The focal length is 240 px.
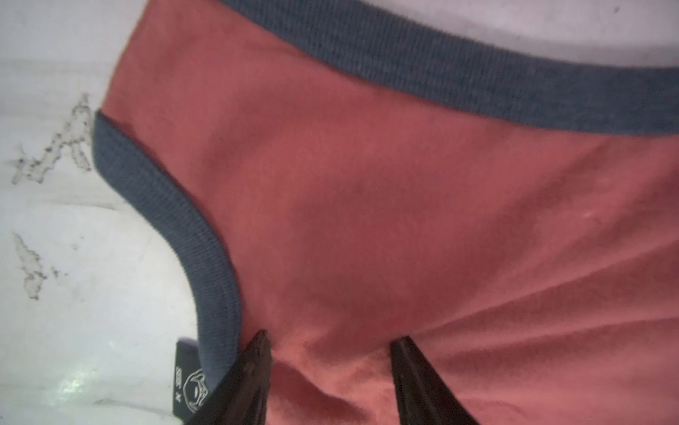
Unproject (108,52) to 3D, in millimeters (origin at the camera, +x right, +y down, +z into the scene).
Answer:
(-76, -49, 79)

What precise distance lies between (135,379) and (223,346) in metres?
0.057

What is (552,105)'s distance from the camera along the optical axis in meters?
0.069

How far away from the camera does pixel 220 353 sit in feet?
0.314

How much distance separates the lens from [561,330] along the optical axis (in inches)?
3.32

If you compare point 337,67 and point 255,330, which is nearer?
point 337,67

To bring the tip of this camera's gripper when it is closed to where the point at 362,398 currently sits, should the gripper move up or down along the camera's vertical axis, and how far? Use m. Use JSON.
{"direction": "down", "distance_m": 0.022}

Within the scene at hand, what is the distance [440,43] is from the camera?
0.070m

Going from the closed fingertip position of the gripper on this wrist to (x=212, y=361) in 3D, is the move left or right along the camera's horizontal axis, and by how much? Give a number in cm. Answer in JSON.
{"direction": "left", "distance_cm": 4.9}

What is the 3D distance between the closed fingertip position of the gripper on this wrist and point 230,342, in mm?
41

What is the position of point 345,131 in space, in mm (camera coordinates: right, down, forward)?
(3, -23, 76)

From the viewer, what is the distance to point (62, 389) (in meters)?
0.116

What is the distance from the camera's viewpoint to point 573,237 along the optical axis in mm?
75

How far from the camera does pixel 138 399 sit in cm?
11.4

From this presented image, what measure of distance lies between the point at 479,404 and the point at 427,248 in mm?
70

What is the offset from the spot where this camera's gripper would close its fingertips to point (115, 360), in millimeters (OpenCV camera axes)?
(-101, 14, 16)

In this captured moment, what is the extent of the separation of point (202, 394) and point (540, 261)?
149 millimetres

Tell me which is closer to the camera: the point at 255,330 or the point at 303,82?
the point at 303,82

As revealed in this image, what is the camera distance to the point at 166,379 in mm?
111

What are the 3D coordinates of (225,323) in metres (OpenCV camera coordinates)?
(-0.043, 0.042, 0.093)

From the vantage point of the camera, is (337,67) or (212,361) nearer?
(337,67)

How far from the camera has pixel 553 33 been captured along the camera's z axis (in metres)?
0.070

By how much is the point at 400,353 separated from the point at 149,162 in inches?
4.20

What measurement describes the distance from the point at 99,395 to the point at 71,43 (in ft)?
0.472

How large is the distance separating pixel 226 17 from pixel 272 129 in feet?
0.106
